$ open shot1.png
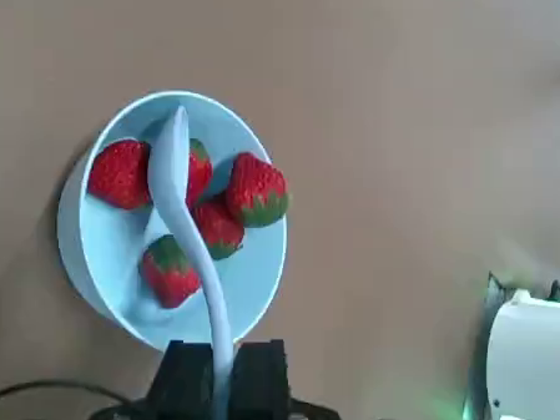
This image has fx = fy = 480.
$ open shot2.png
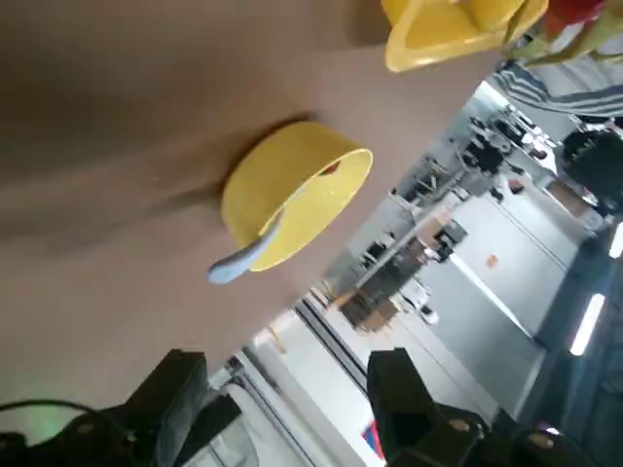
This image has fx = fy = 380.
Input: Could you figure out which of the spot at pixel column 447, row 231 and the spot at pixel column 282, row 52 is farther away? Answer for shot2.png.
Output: spot at pixel column 447, row 231
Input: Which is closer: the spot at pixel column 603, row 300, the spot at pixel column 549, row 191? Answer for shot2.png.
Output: spot at pixel column 549, row 191
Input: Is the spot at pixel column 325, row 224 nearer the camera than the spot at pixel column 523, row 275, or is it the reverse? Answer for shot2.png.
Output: spot at pixel column 325, row 224
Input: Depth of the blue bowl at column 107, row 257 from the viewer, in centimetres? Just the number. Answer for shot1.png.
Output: 23
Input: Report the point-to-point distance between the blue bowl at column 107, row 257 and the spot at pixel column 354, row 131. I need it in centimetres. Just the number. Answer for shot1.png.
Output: 24
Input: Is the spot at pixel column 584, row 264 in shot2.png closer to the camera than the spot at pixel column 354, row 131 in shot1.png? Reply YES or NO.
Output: NO
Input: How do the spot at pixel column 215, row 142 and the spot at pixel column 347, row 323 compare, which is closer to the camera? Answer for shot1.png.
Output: spot at pixel column 215, row 142
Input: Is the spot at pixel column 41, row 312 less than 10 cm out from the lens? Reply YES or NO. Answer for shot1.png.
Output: NO
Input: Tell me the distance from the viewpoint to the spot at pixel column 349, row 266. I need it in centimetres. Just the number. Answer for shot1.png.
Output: 38
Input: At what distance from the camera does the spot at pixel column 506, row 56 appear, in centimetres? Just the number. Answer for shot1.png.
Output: 66
